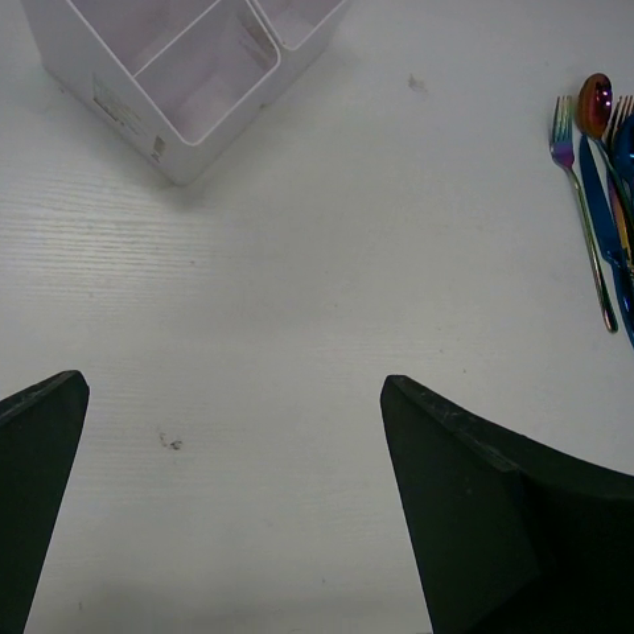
how far till the fingertips are even with the box located at (178, 145)
Answer in m. -> Roughly 0.20 m
How much left-right adjustment before the fingers are lined up with the box located at (178, 145), in m? -> 0.04 m left
